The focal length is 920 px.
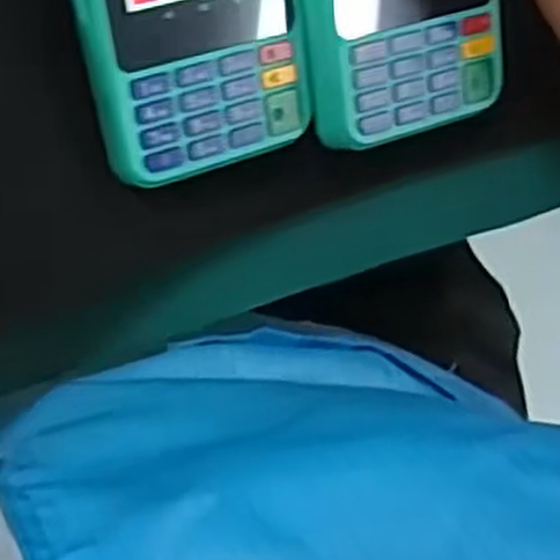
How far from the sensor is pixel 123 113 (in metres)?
0.282

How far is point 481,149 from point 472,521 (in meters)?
0.189

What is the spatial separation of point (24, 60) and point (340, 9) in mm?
109

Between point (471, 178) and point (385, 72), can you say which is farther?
point (471, 178)

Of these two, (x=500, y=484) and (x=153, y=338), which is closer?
(x=500, y=484)

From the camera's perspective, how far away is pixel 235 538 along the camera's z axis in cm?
21.7

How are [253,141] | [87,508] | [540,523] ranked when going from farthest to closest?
[253,141] > [87,508] > [540,523]

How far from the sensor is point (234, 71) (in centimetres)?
29.9

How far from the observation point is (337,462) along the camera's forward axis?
23.3 centimetres

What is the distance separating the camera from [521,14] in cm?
34.4

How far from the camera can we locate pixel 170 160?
295 millimetres

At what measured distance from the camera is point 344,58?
305mm

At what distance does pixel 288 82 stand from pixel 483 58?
0.076 m

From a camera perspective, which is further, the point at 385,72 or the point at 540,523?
the point at 385,72

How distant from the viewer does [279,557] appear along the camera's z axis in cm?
21.3

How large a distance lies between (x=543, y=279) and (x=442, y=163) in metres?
0.248

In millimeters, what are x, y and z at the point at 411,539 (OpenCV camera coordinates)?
(28, 55, 210)

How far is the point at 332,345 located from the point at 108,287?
0.090 meters

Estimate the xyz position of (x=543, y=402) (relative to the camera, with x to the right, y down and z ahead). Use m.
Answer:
(0.152, 0.069, 0.564)

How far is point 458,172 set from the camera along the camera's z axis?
364 millimetres

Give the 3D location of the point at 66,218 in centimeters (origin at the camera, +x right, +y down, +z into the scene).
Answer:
(-7.6, -2.2, 32.3)

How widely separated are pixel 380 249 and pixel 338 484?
15.7 cm

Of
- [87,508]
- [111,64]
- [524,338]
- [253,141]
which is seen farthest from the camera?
[524,338]
